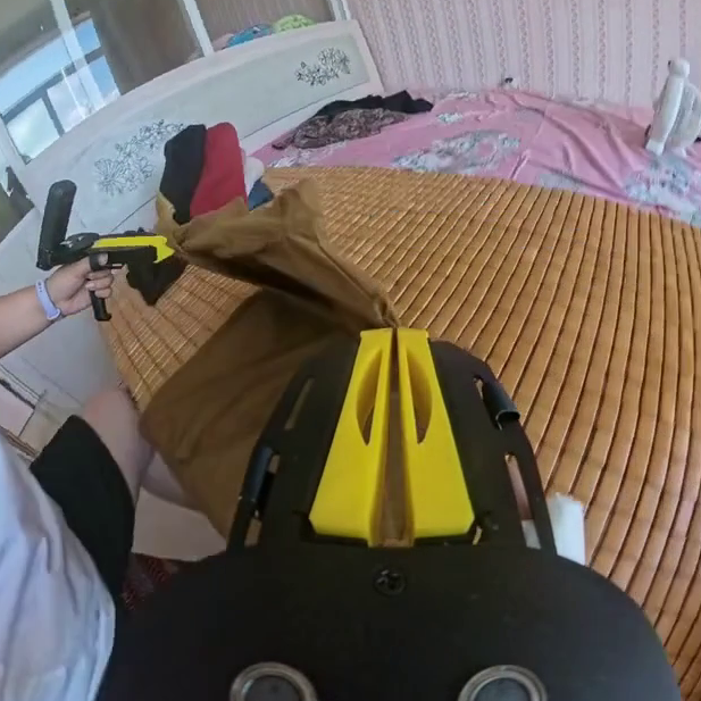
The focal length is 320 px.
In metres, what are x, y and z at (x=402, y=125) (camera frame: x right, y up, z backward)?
(0.169, 0.815, -0.970)

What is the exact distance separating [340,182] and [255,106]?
79.7 centimetres

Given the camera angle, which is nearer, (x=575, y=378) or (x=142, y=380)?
(x=575, y=378)

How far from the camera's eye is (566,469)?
9.35 inches

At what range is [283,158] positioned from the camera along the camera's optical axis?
106.4 cm

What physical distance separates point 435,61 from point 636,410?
1.81 m

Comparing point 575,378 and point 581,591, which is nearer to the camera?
point 581,591

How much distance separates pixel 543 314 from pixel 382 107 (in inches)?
48.24

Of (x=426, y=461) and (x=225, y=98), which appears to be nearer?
(x=426, y=461)

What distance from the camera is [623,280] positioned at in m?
0.33

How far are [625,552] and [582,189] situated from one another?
0.63 metres

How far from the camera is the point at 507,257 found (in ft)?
1.38

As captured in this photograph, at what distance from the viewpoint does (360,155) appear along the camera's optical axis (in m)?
0.86

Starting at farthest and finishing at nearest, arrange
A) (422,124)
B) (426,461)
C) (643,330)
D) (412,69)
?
(412,69)
(422,124)
(643,330)
(426,461)

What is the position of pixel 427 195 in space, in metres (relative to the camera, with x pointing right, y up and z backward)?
(0.153, 0.317, -0.593)

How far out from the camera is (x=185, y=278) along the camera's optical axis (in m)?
0.67

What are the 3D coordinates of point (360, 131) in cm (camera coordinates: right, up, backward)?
(1.6, 78.2, -98.1)

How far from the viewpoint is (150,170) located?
93.9cm

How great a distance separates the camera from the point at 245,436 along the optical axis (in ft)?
1.23

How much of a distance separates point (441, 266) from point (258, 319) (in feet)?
0.96

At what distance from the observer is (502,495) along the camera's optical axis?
6.0cm

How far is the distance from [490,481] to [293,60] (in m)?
1.73

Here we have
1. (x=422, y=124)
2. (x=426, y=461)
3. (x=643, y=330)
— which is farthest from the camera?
(x=422, y=124)
